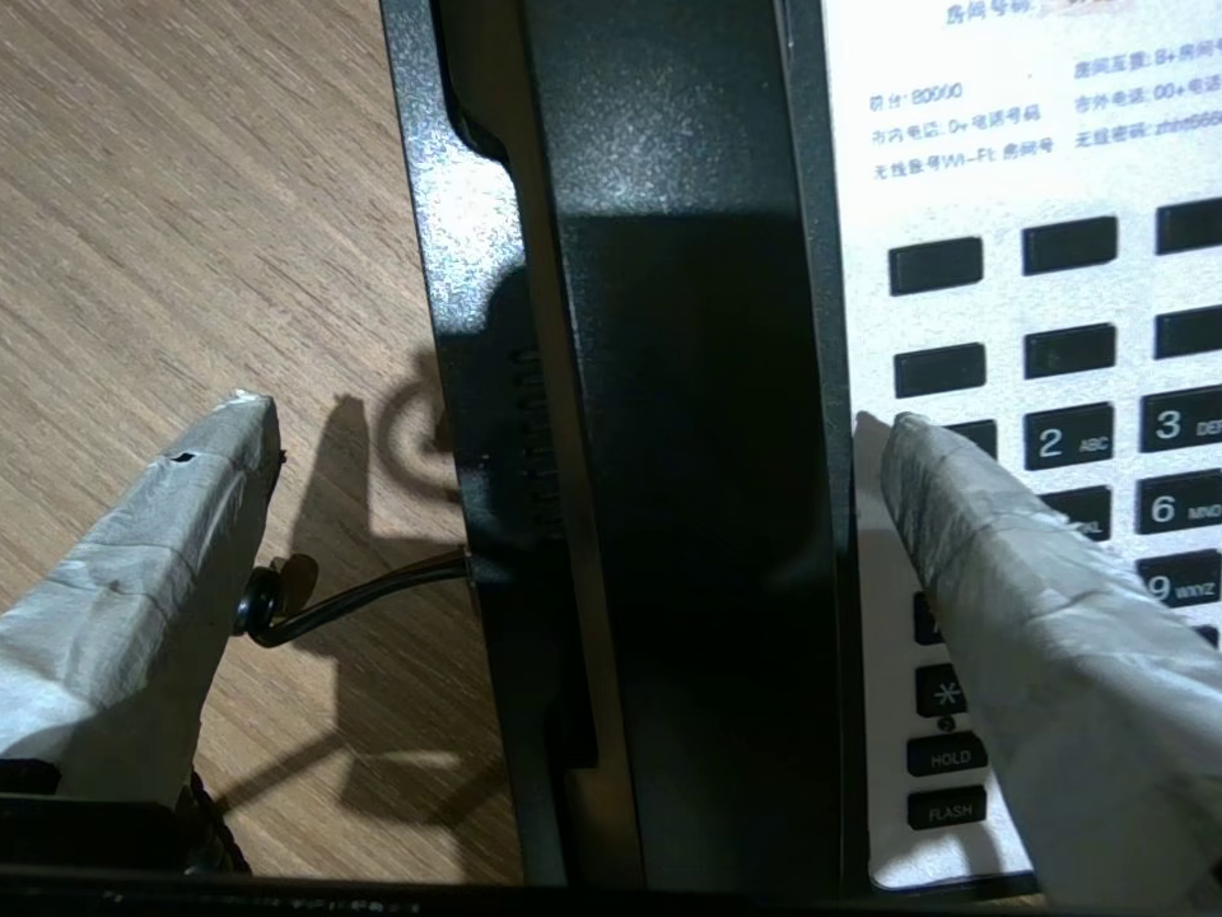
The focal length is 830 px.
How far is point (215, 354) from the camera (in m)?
0.186
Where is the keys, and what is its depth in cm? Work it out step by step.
Pixel: (1071, 440)
Endpoints: (1025, 443), (1113, 429)
Size in pixels = sqrt((1113 - 1025)^2 + (443 - 429)^2) = 89 px
Real size ≈ 1.4 cm
Distance = focal length * real size / size in pixels = 830 * 1.4 / 89 = 13.1 cm
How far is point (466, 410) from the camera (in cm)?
13.9
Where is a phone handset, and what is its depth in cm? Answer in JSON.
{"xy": [695, 445], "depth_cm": 11.5}
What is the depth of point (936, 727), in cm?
14.4
